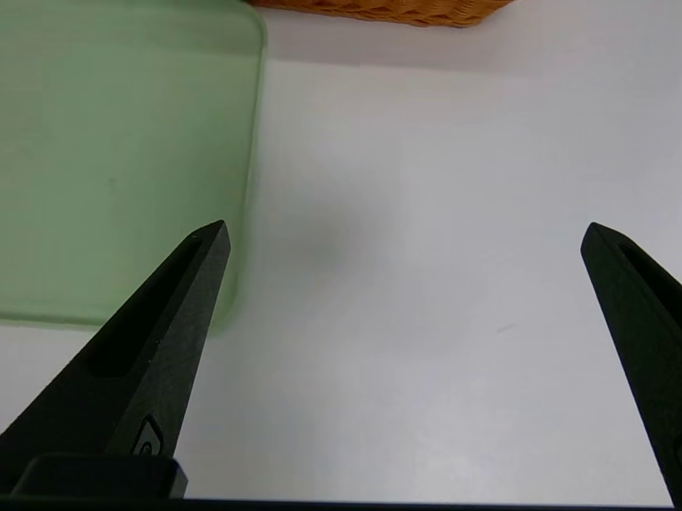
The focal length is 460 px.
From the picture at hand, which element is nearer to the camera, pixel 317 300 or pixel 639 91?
pixel 317 300

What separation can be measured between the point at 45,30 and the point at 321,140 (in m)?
0.246

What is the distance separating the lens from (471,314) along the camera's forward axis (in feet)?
1.141

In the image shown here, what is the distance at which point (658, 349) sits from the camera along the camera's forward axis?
0.291 feet

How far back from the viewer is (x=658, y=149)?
0.376m

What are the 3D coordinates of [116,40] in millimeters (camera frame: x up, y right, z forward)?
(178, -186, 394)

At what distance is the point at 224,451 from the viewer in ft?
1.080

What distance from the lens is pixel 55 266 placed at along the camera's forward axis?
1.165ft

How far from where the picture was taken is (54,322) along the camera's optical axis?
13.65 inches

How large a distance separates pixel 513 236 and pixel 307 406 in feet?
0.673

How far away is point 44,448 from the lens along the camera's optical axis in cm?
6.7

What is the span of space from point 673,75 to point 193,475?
0.509 meters

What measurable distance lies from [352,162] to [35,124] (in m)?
0.252

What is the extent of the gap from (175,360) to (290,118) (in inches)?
12.53

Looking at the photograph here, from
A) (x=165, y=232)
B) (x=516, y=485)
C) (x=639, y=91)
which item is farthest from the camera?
(x=639, y=91)

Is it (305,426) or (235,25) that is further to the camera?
(235,25)

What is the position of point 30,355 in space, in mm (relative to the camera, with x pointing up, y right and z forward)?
(-73, -224, 343)

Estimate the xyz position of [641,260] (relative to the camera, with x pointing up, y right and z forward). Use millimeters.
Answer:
(-1, 70, 103)

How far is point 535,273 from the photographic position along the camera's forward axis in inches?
13.93

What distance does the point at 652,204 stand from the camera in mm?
365

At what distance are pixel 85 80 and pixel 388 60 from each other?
24.9 centimetres

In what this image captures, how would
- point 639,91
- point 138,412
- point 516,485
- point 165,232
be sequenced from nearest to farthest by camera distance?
point 138,412 < point 516,485 < point 165,232 < point 639,91

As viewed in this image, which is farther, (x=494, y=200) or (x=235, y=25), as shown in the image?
(x=235, y=25)
